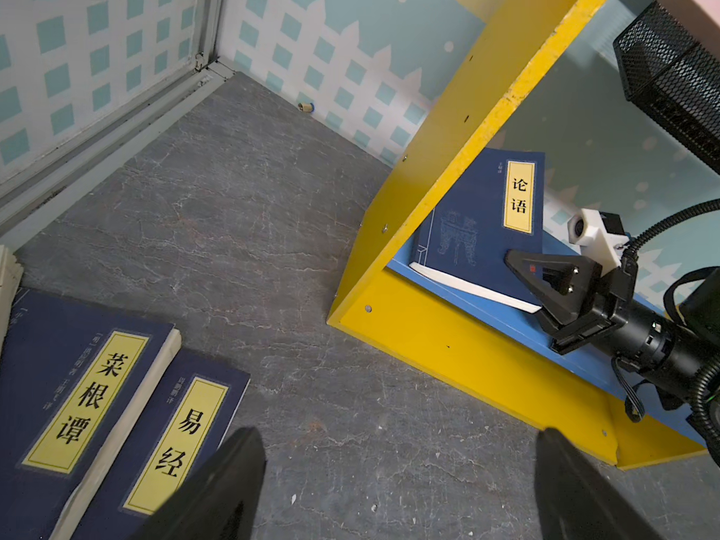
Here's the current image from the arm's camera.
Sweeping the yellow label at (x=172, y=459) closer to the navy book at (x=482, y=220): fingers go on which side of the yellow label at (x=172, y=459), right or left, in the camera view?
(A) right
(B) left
B

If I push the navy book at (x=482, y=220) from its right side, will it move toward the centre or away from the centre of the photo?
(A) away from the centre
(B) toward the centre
B

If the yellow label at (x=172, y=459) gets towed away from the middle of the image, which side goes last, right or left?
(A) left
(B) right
B

